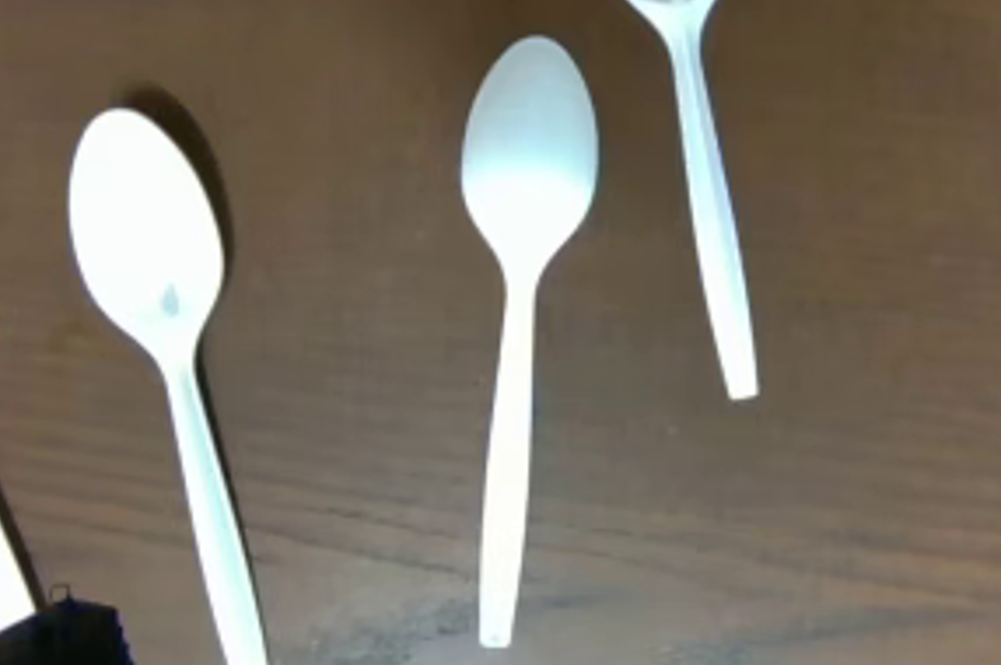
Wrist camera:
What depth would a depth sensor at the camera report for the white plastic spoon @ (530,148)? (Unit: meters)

0.315

